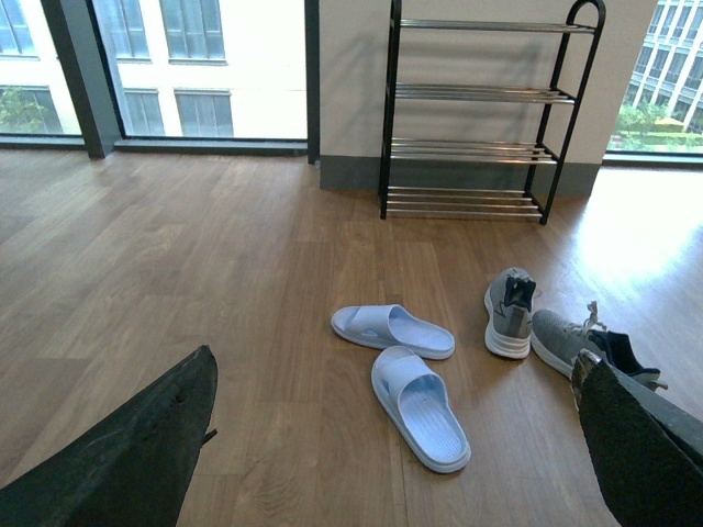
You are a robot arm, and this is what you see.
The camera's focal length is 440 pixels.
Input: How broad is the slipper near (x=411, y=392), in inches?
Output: approximately 3.9 inches
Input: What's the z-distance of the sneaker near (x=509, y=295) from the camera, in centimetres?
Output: approximately 81.0 centimetres
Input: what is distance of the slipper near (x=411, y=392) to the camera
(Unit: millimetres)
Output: approximately 708 millimetres
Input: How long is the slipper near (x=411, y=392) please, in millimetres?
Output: approximately 219 millimetres
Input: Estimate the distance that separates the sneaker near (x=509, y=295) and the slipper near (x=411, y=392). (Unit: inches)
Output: approximately 10.5 inches
